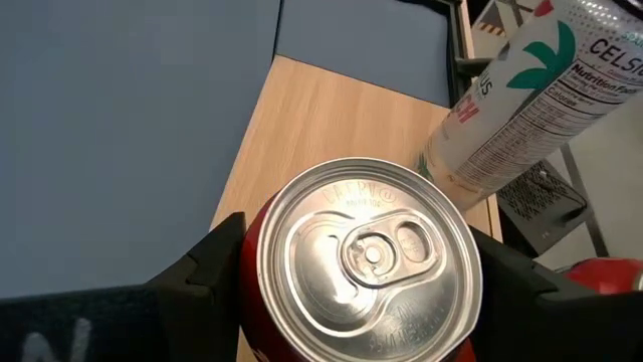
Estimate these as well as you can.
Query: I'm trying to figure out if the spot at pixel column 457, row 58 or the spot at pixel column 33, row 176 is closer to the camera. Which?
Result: The spot at pixel column 33, row 176
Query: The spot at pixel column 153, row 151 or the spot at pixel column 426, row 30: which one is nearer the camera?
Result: The spot at pixel column 153, row 151
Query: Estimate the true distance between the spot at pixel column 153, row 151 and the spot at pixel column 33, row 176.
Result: 74 mm
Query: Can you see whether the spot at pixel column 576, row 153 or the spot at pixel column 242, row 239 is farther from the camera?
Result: The spot at pixel column 576, row 153
